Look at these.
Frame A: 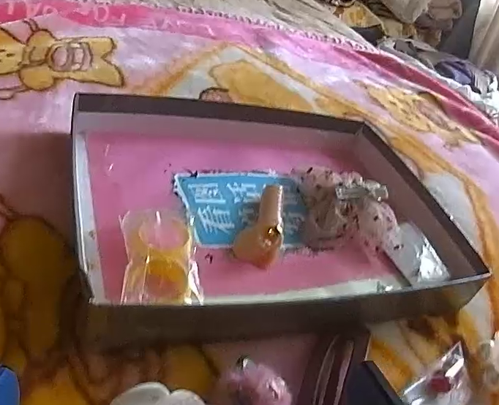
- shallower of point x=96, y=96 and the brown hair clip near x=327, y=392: The brown hair clip near x=327, y=392.
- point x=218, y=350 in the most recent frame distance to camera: 0.243 meters.
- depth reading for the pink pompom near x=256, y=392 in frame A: 0.200 meters.
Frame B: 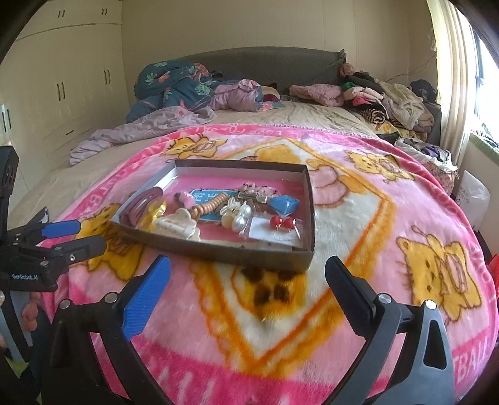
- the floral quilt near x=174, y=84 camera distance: 1.109 meters.
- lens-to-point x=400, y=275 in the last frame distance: 0.186 meters.
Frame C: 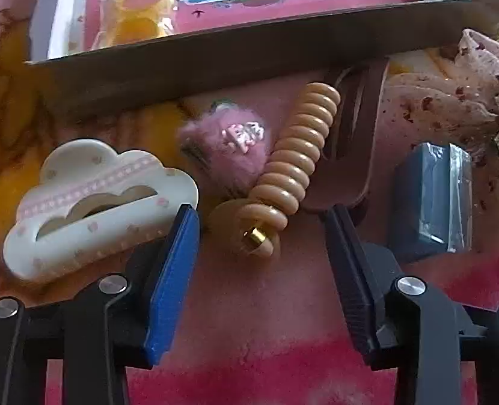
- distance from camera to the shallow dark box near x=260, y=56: 0.160 meters.
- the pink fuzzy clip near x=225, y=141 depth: 0.130 meters.
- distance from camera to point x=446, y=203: 0.124 meters.
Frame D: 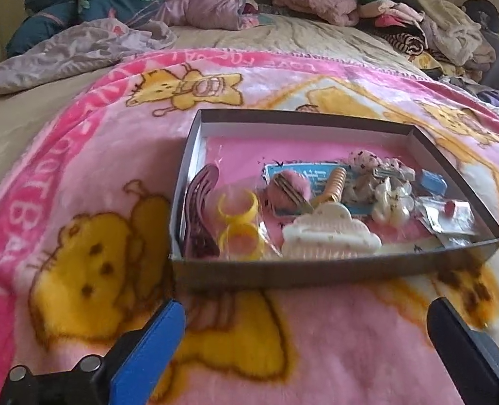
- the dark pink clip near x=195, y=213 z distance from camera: 0.227 meters.
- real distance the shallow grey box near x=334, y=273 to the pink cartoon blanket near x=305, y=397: 0.090 meters.
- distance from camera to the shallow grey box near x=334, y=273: 0.202 meters.
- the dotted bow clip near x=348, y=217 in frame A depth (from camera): 0.347 meters.
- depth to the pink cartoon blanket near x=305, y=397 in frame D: 0.159 meters.
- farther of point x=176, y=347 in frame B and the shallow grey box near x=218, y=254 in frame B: The shallow grey box near x=218, y=254 in frame B.
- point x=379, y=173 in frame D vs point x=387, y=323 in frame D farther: Point x=379, y=173 in frame D.
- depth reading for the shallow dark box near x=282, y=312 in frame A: 0.240 meters.
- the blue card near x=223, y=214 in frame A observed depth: 0.334 meters.
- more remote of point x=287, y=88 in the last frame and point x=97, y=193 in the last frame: Point x=287, y=88 in the last frame.
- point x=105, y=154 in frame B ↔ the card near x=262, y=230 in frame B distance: 0.930 meters.
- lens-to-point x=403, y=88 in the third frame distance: 0.154 meters.
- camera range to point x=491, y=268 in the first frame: 0.402 meters.
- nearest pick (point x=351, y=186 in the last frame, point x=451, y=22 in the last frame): Point x=351, y=186 in the last frame.
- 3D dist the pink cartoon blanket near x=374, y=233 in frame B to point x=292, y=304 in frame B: 0.174 meters.
